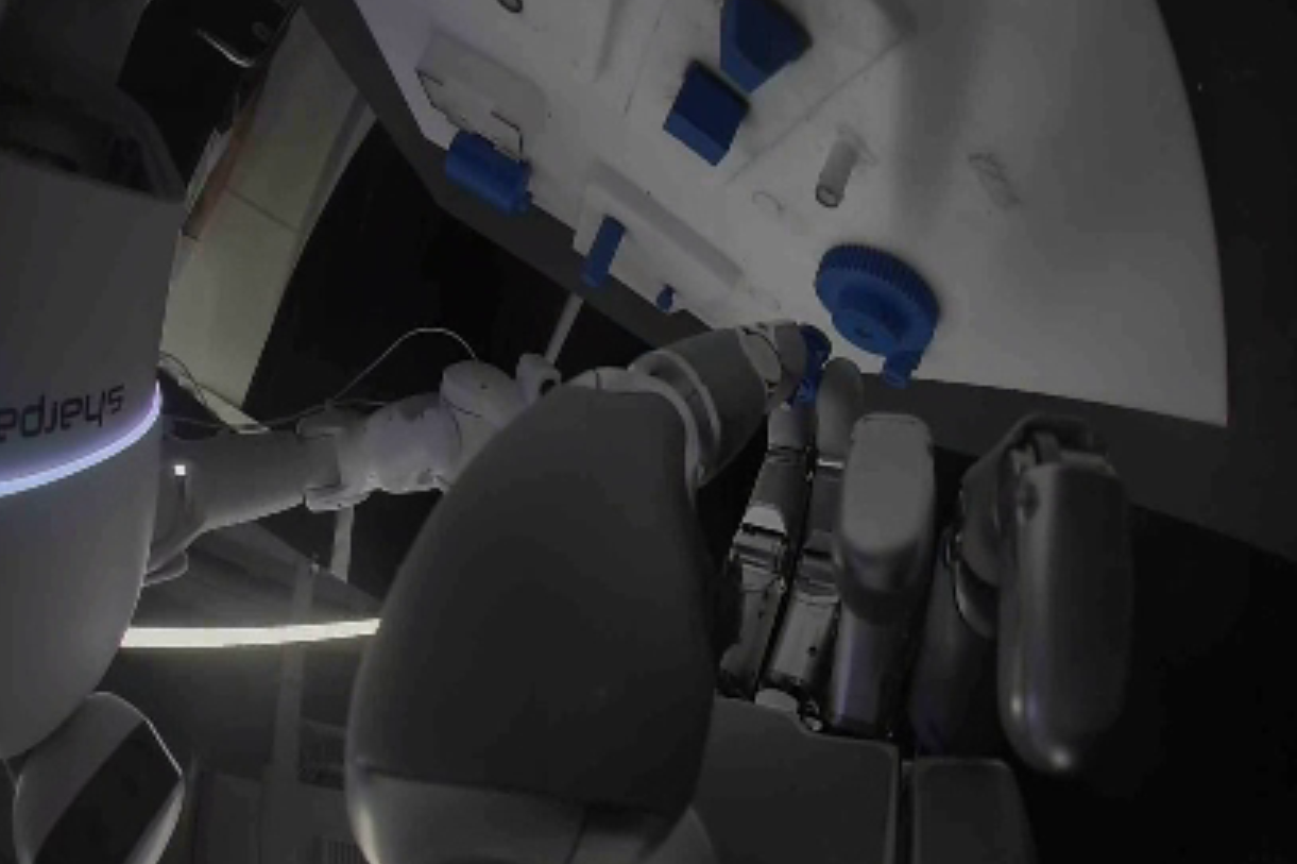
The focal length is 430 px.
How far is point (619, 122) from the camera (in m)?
0.179
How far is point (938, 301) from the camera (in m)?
0.130
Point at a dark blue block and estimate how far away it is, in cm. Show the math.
Pixel: (709, 113)
Edge pixels: (680, 94), (733, 135)
Size in the image = sqrt((733 - 680)^2 + (135 - 94)^2) = 67 px
True size: about 1.9 cm
Depth = focal length * true size / size in the image = 430 * 1.9 / 67 = 12.2 cm
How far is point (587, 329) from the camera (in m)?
1.360
